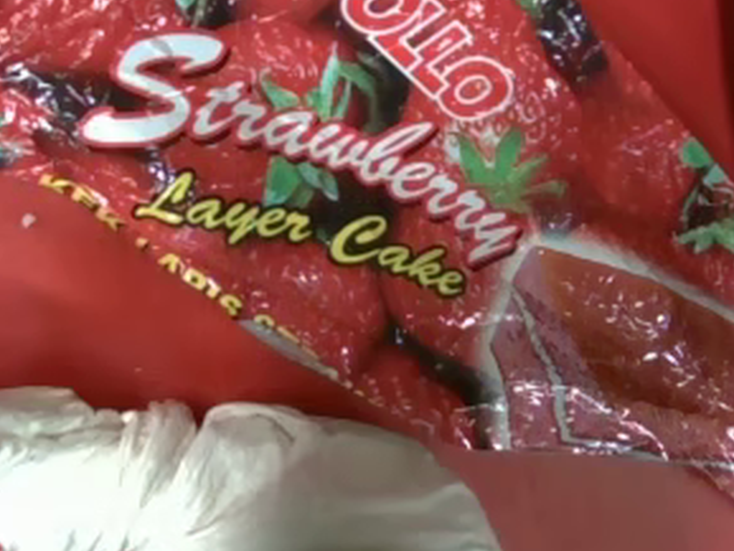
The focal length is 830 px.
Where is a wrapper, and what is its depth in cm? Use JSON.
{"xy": [290, 67], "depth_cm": 9.4}
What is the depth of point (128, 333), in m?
0.10
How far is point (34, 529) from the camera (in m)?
0.09
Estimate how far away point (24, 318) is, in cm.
9.9
